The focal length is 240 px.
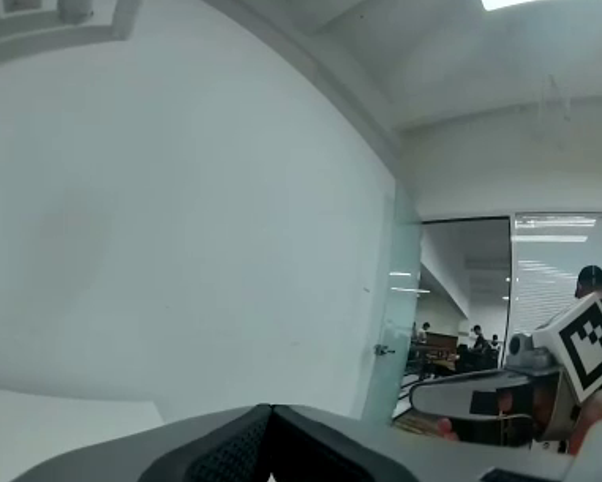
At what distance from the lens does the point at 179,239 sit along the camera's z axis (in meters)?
0.758

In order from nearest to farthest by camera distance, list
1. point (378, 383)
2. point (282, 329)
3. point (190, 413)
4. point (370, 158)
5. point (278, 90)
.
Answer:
point (190, 413) → point (282, 329) → point (278, 90) → point (378, 383) → point (370, 158)

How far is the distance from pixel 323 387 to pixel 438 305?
18.492 feet

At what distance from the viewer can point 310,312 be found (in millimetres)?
1197

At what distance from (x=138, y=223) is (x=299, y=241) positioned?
72.8 centimetres

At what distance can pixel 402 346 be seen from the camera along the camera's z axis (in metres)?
1.863

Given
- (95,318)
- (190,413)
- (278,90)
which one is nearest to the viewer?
(95,318)

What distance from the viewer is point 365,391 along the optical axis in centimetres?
146.9

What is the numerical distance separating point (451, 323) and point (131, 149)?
23.467 ft

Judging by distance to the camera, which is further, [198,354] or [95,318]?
[198,354]

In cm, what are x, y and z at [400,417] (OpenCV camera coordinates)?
(132.0, 212.2, 238.3)

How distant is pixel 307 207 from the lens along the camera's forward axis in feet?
4.099

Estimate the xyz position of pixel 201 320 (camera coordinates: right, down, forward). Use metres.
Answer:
(-0.360, 0.281, 0.779)

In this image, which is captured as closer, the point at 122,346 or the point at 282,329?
the point at 122,346

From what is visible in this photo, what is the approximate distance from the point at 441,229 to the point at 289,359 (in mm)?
3801

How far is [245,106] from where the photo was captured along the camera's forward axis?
3.375 feet

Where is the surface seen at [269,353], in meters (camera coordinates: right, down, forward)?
(-0.135, 0.502, 0.980)

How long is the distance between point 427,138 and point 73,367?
3324 mm

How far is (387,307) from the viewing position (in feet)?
5.573

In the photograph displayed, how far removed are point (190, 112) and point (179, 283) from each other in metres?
0.653

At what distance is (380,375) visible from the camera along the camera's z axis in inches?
61.52

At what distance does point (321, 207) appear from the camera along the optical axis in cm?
133.6
